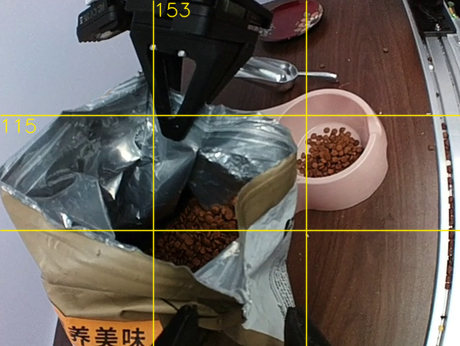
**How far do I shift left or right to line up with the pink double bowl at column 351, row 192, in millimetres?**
right: 122 millimetres

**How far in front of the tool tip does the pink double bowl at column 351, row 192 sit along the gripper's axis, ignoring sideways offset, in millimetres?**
188 millimetres

